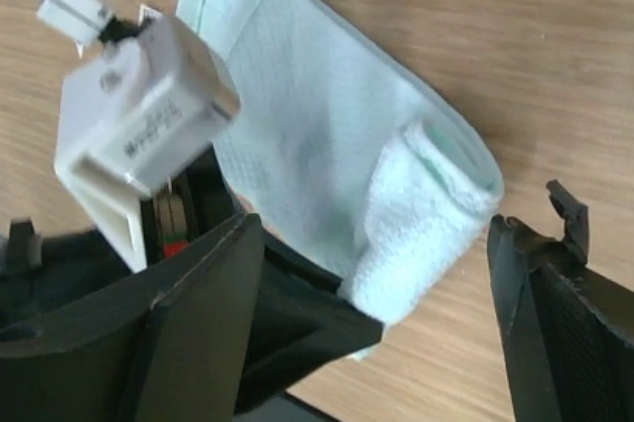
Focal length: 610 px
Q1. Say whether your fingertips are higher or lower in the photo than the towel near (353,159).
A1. lower

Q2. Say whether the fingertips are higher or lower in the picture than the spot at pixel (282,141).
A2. lower

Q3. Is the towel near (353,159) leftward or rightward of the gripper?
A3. left

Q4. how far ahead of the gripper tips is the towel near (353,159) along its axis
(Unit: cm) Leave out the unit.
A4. 10.0

